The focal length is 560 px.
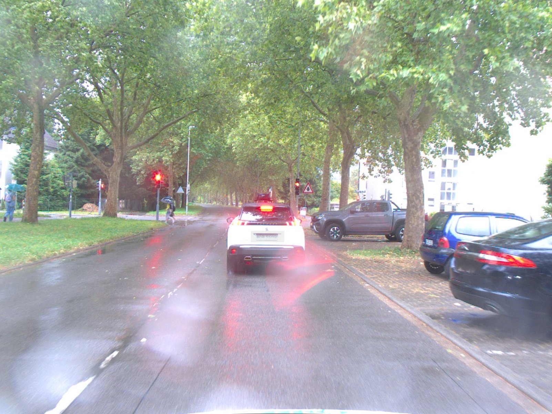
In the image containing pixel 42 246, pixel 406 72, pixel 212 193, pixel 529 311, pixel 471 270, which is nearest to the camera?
pixel 529 311

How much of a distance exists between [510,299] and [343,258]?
9.78m

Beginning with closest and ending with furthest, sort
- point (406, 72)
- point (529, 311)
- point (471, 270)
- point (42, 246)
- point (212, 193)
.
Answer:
point (529, 311), point (471, 270), point (406, 72), point (212, 193), point (42, 246)

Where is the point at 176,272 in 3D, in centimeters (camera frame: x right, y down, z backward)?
(-221, 138, -1238)

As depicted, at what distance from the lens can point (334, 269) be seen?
13665 mm

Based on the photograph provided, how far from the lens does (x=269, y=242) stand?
11942 mm

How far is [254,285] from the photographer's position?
1181 centimetres

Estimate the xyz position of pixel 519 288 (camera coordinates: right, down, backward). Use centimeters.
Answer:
(284, 91, -652)

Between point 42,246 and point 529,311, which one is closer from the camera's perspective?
point 529,311

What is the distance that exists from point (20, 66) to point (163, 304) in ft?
40.2

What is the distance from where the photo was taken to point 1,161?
193 ft

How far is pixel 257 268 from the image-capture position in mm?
11923

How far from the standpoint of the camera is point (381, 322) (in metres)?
7.47

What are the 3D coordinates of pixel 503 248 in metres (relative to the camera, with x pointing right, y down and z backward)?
(2.73, 0.48, -6.67)

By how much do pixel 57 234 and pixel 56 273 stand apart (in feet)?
31.2

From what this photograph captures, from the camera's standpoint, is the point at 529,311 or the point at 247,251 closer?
the point at 529,311

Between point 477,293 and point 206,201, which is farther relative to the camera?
point 206,201

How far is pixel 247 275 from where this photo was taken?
470 inches

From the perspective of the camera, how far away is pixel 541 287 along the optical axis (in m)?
6.47

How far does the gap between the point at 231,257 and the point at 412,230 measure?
7.44m

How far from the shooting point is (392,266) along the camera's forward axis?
14.2 metres

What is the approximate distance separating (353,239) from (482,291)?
1997 cm

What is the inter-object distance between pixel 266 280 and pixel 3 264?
5746mm
